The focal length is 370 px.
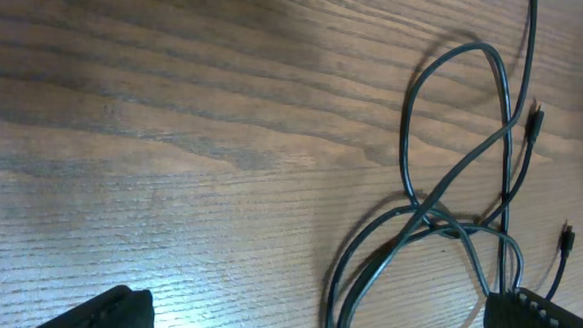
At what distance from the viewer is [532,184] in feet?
0.997

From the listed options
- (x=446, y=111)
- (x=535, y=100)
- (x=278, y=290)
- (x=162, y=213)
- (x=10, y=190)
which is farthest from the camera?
(x=535, y=100)

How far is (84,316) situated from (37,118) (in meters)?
0.106

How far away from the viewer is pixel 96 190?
0.163 meters

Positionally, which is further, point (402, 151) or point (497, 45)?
point (497, 45)

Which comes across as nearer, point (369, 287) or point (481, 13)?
point (369, 287)

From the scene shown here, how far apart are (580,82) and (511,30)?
115 millimetres

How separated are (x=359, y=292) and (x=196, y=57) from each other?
160 millimetres

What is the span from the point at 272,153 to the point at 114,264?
0.293ft

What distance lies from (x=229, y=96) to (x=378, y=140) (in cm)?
9.6

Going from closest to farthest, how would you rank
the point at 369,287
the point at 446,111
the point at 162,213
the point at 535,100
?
the point at 162,213 → the point at 369,287 → the point at 446,111 → the point at 535,100

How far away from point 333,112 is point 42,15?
0.136 meters

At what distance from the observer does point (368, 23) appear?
0.218 meters

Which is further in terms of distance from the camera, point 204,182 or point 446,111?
point 446,111

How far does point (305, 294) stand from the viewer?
212 millimetres

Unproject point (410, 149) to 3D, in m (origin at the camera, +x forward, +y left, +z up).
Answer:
(0.240, -0.079, 0.010)

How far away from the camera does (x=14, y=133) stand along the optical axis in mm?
150

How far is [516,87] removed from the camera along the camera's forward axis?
11.19 inches

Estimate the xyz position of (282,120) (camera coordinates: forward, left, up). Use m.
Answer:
(0.199, 0.004, 0.023)

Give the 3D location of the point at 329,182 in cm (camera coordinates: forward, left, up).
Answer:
(21.4, -2.3, -1.1)

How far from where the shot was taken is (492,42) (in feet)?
0.880

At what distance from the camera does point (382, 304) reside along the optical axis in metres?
0.238

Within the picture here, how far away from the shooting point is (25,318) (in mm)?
156
